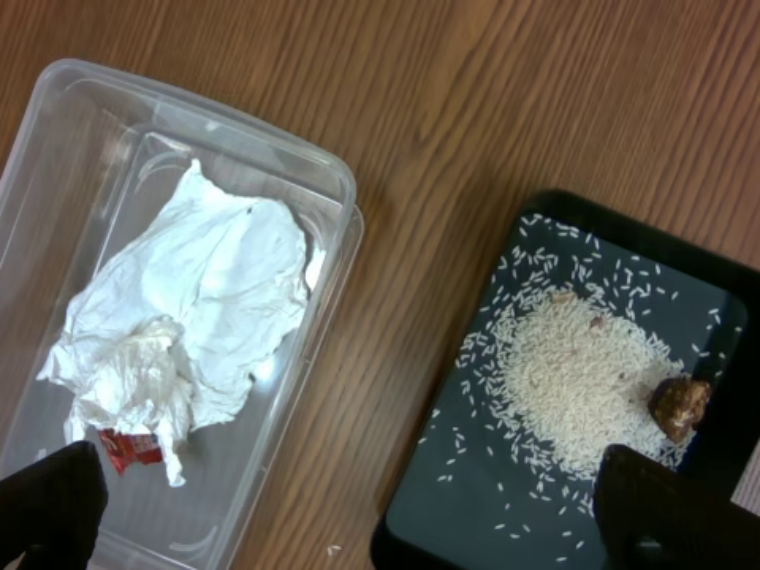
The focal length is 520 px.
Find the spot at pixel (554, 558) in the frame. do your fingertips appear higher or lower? Higher
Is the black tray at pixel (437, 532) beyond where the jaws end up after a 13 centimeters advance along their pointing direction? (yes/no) Yes
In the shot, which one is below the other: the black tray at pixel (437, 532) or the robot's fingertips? The black tray at pixel (437, 532)
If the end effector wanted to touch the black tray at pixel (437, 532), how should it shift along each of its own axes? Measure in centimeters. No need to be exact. 6 centimeters to the right, 24 centimeters down, 19 centimeters forward
